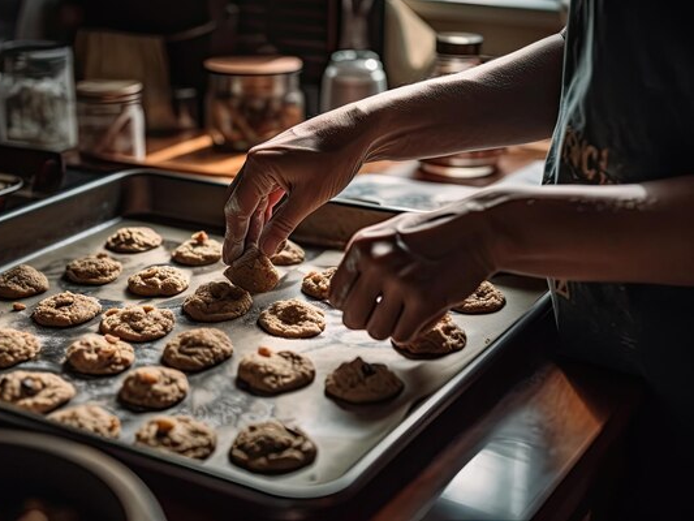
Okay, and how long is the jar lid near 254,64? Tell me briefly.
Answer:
Maybe 0.4ft.
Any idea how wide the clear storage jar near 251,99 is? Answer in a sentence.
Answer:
I'd put it at 0.3ft.
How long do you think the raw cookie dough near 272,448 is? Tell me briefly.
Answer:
0.2ft.
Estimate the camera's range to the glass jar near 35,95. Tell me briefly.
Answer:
Approximately 6.0ft.
